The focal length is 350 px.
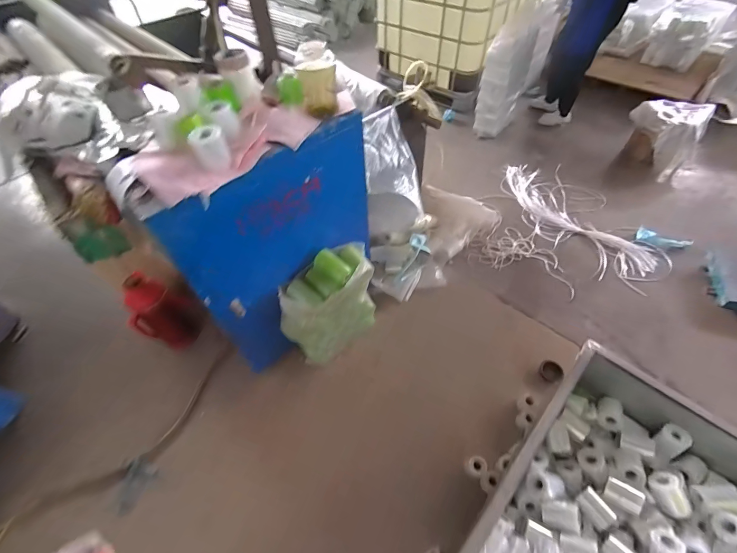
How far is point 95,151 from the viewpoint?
3.380 ft

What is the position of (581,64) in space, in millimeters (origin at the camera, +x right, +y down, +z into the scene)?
(1241, -1238, 2016)

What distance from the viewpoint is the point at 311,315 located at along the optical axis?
1.140 m

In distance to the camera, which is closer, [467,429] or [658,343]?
[658,343]

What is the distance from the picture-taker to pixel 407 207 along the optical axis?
4.807ft

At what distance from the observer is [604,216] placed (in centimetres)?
181.5

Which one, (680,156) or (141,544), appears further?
(680,156)

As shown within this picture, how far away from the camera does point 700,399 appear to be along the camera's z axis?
1.172 meters

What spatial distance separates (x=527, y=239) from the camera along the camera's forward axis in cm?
175.8

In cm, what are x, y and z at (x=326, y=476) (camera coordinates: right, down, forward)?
(-18.1, 86.2, 149.3)

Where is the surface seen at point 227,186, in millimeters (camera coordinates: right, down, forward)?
(-335, -215, 823)

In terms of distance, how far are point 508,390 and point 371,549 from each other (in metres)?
0.882

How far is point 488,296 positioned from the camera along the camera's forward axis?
1.604 meters

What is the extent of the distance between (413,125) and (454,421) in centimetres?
137.4

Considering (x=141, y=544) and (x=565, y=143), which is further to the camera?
(x=565, y=143)

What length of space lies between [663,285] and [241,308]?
1742mm

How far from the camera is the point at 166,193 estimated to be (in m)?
0.783

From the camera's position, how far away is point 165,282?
1.255 m

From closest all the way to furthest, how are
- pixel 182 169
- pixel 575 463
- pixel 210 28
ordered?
pixel 182 169 < pixel 210 28 < pixel 575 463

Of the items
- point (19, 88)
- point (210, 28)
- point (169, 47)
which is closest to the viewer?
point (210, 28)

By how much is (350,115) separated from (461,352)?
116.2 centimetres

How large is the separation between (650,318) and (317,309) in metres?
1.365

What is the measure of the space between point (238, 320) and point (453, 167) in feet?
4.199
